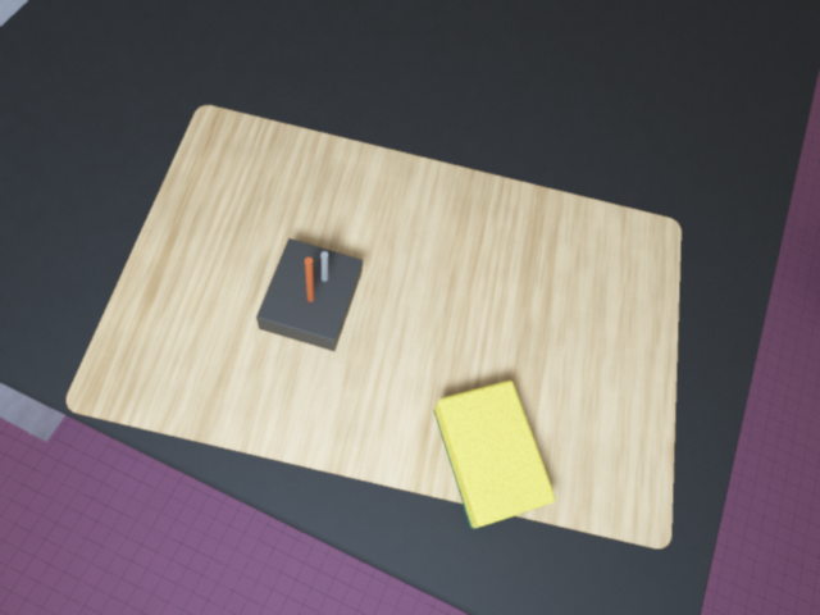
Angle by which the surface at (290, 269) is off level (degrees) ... 0
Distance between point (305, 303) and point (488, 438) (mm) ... 166
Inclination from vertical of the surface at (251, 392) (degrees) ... 90
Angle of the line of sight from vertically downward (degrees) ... 25
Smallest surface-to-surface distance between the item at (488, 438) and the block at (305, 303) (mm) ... 87
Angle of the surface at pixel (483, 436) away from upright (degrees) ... 90
